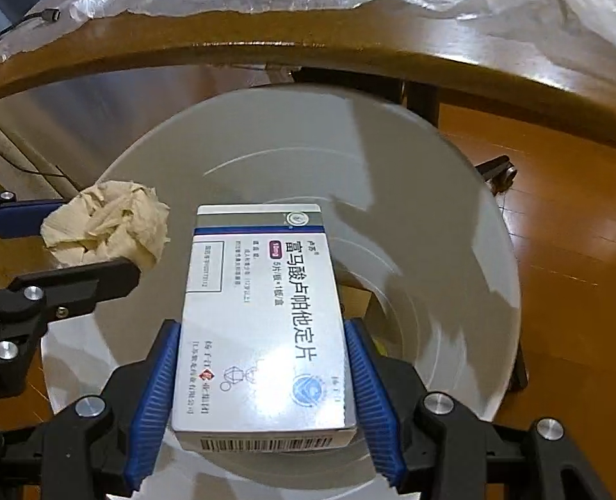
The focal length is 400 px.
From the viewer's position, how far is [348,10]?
0.149 metres

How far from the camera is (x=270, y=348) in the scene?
0.110 meters

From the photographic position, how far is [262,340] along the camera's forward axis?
112 mm

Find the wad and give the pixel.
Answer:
[108, 222]

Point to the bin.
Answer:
(463,253)

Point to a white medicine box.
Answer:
[264, 324]

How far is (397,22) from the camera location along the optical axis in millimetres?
142

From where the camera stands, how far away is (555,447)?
2.53 inches

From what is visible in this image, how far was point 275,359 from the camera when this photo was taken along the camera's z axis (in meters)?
0.108
